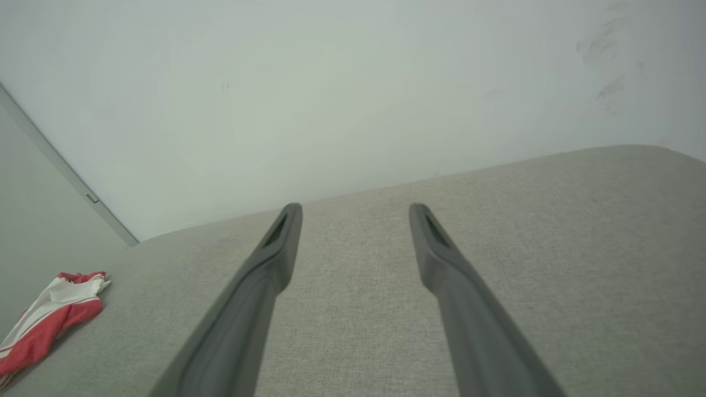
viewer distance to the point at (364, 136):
618 millimeters
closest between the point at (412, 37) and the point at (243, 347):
the point at (243, 347)
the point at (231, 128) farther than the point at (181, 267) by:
205 millimeters
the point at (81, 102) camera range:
689 millimeters
